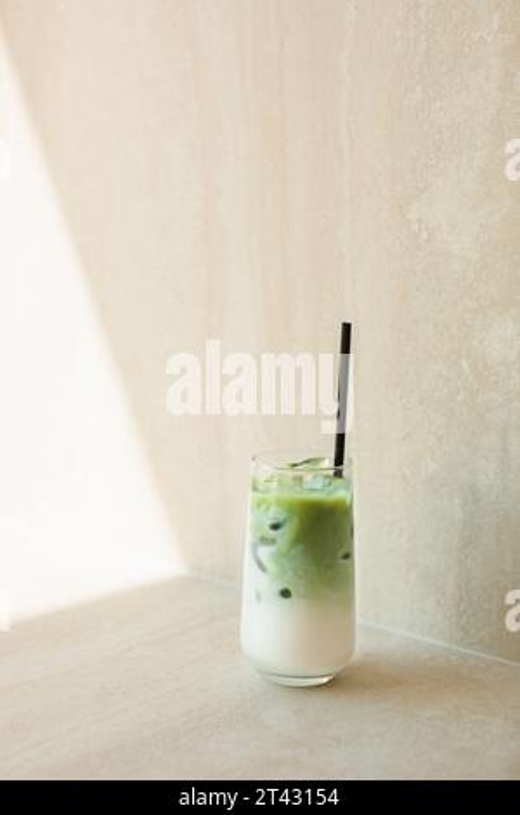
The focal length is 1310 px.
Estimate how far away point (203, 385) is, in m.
1.009
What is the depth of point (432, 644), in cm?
86.4
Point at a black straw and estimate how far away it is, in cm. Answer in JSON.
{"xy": [342, 397], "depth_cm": 85.7}
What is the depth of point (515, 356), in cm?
81.1
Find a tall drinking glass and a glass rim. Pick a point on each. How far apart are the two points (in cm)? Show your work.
Tall drinking glass: at (299, 569), depth ≈ 78.5 cm
Glass rim: at (295, 458), depth ≈ 87.0 cm
Difference in the image plane ≈ 6.3 cm
Depth difference = 87.0 - 78.5 = 8.5 cm
Straight-line distance = √(difference in the image plane² + depth difference²) = √(6.3² + 8.5²) = 10.6 cm
